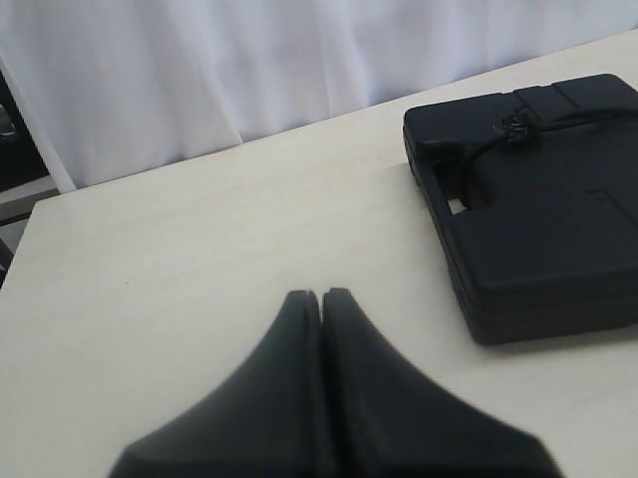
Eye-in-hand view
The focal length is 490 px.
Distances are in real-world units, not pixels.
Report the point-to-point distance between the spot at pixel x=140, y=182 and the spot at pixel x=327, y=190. As the crow flies, the spot at pixel x=140, y=182 to the spot at pixel x=327, y=190 is 26.1 cm.
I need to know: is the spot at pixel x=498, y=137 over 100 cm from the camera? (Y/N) N.
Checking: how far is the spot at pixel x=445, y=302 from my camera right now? Along the camera's viewing axis, the spot at pixel x=445, y=302 is 36.9 cm out.
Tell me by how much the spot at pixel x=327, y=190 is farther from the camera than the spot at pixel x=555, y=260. Behind the spot at pixel x=555, y=260, at a greater camera distance, sits the spot at pixel x=327, y=190, by 22.6 cm.
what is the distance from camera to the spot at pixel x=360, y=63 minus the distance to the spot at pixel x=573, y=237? The extra depth of the spot at pixel x=360, y=63 over the spot at pixel x=573, y=237 is 34.4 cm.
